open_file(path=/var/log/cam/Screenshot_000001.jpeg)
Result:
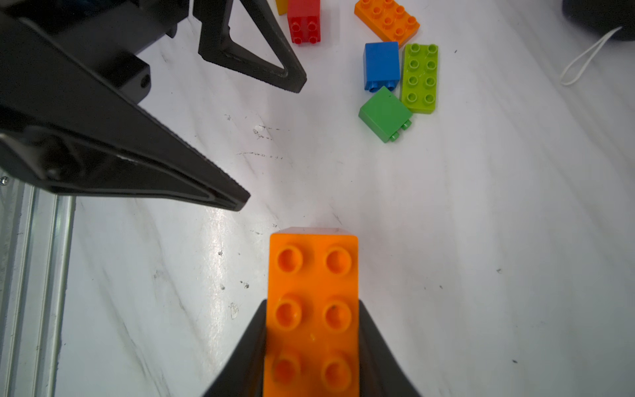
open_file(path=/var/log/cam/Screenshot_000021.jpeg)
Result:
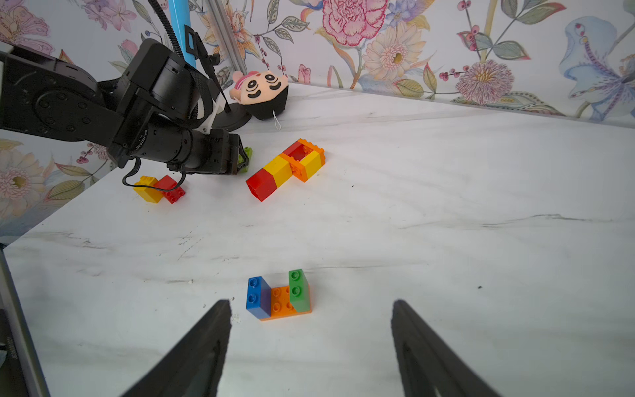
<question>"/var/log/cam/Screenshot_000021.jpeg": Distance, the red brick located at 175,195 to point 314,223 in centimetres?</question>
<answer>28.4 cm</answer>
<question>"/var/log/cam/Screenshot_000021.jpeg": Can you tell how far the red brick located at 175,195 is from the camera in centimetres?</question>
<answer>43.3 cm</answer>
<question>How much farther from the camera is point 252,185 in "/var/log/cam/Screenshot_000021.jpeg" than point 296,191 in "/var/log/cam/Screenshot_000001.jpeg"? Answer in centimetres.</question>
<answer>16.0 cm</answer>
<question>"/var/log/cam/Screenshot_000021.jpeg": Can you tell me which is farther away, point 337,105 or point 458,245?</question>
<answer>point 337,105</answer>
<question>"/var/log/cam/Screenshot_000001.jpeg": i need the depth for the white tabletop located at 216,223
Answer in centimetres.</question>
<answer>22.3 cm</answer>
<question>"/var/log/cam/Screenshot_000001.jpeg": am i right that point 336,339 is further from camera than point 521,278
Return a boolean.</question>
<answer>false</answer>
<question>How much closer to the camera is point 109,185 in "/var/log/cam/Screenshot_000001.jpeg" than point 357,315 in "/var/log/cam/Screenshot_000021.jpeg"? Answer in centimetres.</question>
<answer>16.8 cm</answer>
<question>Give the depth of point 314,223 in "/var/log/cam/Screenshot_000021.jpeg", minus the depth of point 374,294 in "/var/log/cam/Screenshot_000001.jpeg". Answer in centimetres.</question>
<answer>14.6 cm</answer>
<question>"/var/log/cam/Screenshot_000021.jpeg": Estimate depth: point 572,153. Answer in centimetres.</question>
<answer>34.3 cm</answer>
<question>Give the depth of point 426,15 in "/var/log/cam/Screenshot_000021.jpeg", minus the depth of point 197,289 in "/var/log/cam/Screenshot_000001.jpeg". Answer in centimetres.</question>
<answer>21.5 cm</answer>
